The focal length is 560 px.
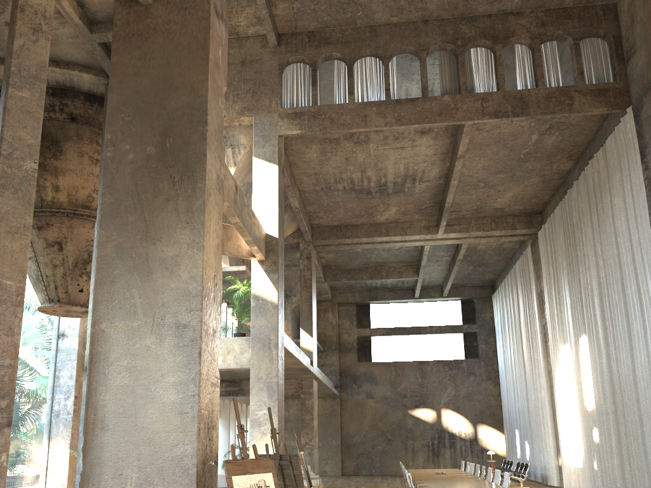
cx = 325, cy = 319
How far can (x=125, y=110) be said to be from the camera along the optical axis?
228 inches

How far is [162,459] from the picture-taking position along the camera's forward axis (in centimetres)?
498

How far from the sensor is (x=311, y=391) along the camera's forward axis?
62.9ft

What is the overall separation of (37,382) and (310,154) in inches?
1546

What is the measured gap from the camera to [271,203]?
1286 centimetres

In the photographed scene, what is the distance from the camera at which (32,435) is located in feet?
147

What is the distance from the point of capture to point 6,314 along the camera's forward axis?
476cm

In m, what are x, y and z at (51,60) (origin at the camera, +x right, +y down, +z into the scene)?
(-3.46, -3.27, 7.04)

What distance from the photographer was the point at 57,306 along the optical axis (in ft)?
26.5

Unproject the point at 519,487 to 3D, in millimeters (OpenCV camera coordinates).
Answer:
(6519, 5666, 18815)

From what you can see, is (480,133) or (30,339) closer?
(480,133)

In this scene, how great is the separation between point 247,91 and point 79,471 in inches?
406

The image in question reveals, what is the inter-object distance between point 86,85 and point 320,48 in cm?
775

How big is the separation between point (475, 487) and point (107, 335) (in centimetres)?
802

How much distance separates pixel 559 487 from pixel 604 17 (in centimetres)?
1405

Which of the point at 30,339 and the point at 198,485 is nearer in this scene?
the point at 198,485

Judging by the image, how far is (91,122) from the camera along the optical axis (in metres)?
7.65

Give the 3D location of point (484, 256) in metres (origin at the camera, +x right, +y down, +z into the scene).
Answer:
(6.86, -2.72, 24.07)

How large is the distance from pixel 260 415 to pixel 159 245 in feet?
23.0

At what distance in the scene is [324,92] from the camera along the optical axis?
19569 millimetres

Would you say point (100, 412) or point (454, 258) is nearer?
point (100, 412)

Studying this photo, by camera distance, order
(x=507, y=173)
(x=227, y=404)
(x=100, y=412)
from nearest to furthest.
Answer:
1. (x=100, y=412)
2. (x=507, y=173)
3. (x=227, y=404)

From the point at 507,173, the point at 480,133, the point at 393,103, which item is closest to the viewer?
the point at 393,103
